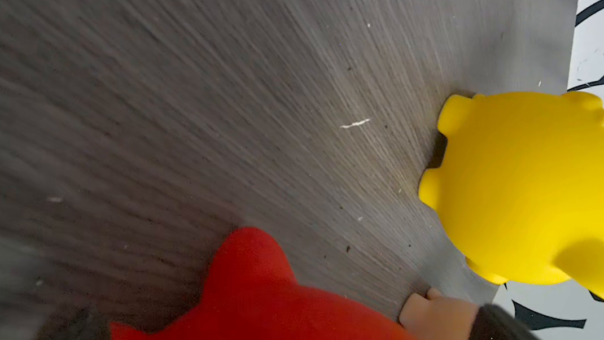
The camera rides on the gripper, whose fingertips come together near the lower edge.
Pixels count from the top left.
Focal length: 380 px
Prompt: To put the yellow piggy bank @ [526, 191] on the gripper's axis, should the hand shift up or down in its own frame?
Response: down

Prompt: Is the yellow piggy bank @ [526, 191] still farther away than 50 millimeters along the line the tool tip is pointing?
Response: yes

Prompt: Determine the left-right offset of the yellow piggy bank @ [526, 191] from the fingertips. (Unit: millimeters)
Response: right 133 millimeters

